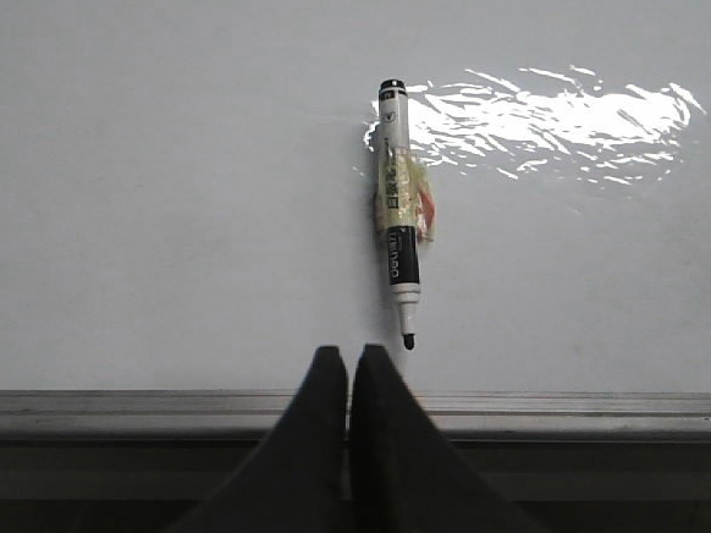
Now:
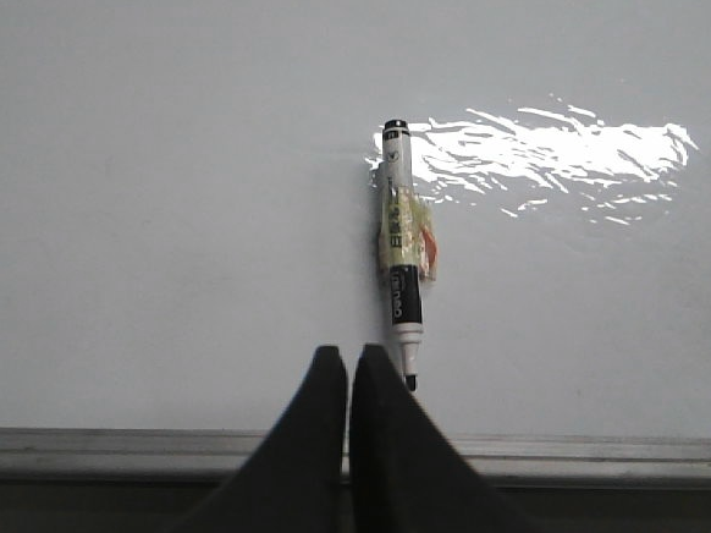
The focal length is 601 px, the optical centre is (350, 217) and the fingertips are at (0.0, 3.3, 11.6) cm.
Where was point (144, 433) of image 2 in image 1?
[142, 394]
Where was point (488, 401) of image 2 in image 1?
[485, 359]
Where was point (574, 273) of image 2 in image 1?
[574, 233]
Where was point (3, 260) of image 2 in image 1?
out of view
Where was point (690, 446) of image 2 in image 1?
[688, 401]
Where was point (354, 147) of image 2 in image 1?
[350, 109]
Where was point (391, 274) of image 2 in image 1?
[389, 235]
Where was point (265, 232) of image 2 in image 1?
[260, 195]
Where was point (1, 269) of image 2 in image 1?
out of view
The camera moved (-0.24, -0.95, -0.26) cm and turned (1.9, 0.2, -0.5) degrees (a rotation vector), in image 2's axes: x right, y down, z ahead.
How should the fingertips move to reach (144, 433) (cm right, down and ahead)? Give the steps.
Match in image 1: (142, 394)
Lens distortion: small
With the camera's turn undone = (142, 394) rotated by (-1.9, -0.2, 0.5) degrees = (136, 414)
Parallax in y = 414 - 433 = -19 px
Pixels from centre = 414 - 217 = 197 px
Depth = (focal length * move down - pixels from centre * move ahead) / parallax = (601 * (-0.95) - 197 * (-0.26)) / (-19) = (-570.95 - (-51.22)) / (-19) = -519.73 / (-19) = 27.4 cm
Right of the camera ≈ -9.3 cm
Down from the camera ≈ 9.7 cm
From the fingertips = (right, down, depth) - fingertips = (-9.3, 9.7, 27.4) - (0.0, 3.3, 11.6) = (-9.3, 6.4, 15.8) cm
Between the fingers? no
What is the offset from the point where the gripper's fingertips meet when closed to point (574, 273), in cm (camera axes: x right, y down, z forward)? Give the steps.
Match in image 1: (574, 233)
Lens distortion: small
With the camera's turn undone = (574, 233) rotated by (-1.9, -0.2, 0.5) degrees = (572, 255)
Parallax in y = 255 - 273 = -18 px
Pixels from centre = 255 - 217 = 38 px
Depth = (focal length * move down - pixels from centre * move ahead) / parallax = (601 * (-0.95) - 38 * (-0.26)) / (-18) = (-570.95 - (-9.88)) / (-18) = -561.07 / (-18) = 31.2 cm
Right of the camera = (x - centre x) * depth / focal length = (574 - 350) * 31.2 / 601 = 11.6 cm
Down from the camera = (y - centre y) * depth / focal length = (273 - 217) * 31.2 / 601 = 2.9 cm
From the fingertips = (right, down, depth) - fingertips = (11.6, 2.9, 31.2) - (0.0, 3.3, 11.6) = (11.6, -0.4, 19.6) cm
Between the fingers? no
